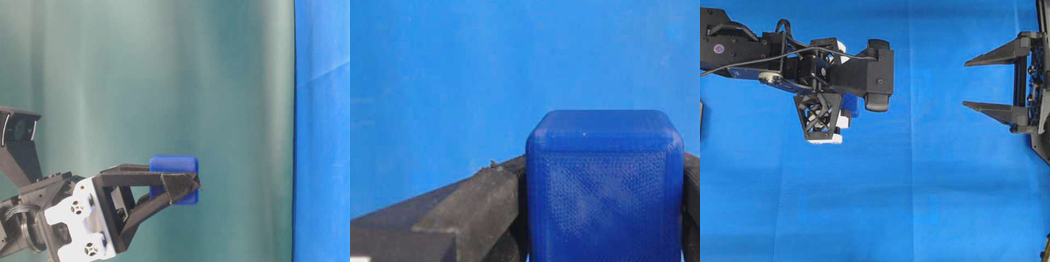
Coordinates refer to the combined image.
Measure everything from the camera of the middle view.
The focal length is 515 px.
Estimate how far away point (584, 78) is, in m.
0.350
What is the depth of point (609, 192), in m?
0.127
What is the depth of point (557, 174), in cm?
12.7
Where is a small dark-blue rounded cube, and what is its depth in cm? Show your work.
Location: (604, 198)
Endpoints: (527, 197), (682, 197)
Apparent span = 682 − 527 = 155 px
True span ≈ 3.9 cm
Distance = focal length × true span / apparent span = 515 × 3.9 / 155 = 13.0 cm
